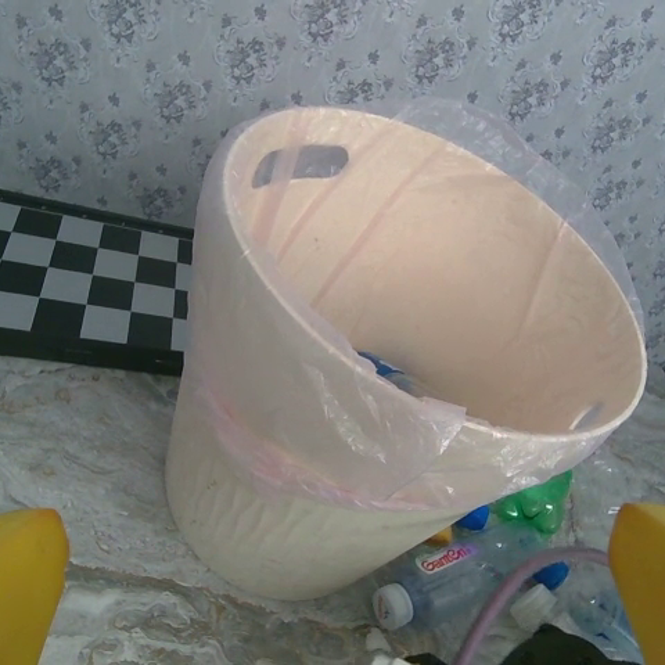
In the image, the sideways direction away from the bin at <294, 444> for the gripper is right.
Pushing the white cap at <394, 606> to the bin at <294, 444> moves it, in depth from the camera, closer
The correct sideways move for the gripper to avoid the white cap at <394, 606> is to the left.
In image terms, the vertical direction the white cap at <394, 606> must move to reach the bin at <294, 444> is up.
